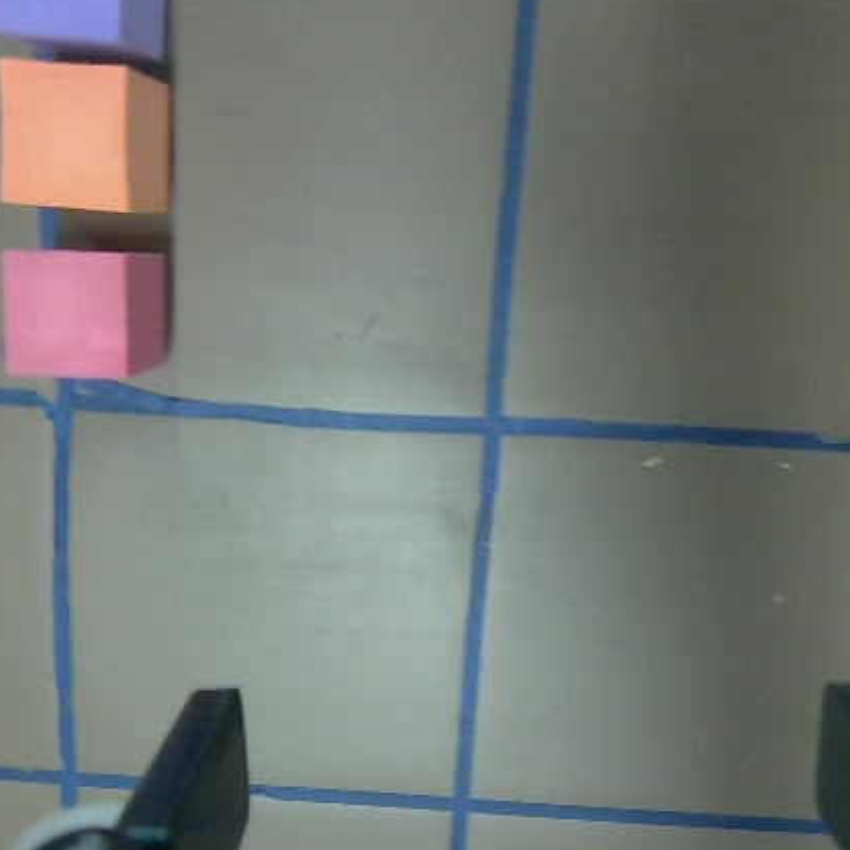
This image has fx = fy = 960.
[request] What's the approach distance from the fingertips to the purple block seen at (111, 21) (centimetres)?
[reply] The purple block seen at (111, 21) is 27.2 centimetres ahead.
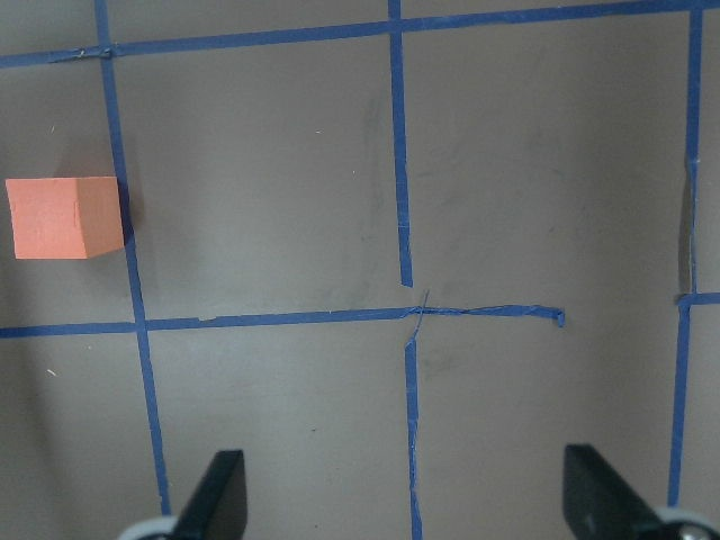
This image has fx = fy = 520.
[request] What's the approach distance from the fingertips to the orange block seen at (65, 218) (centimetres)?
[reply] The orange block seen at (65, 218) is 24.6 centimetres ahead.
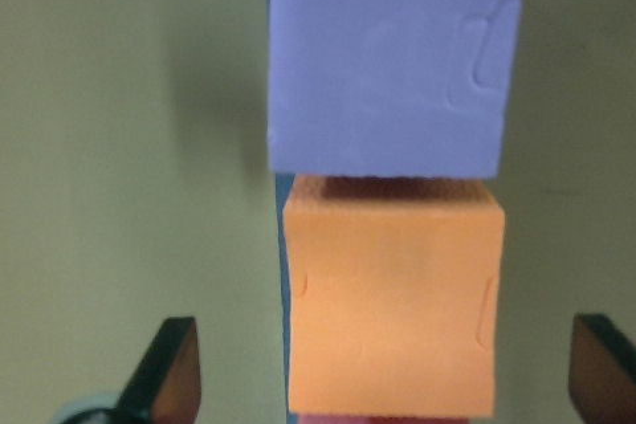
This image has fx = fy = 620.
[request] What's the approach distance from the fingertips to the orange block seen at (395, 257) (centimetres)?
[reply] The orange block seen at (395, 257) is 0.5 centimetres ahead.
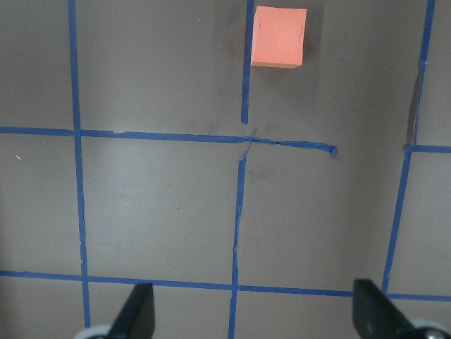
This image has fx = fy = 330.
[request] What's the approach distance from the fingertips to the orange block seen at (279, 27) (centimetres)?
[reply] The orange block seen at (279, 27) is 24.7 centimetres ahead.
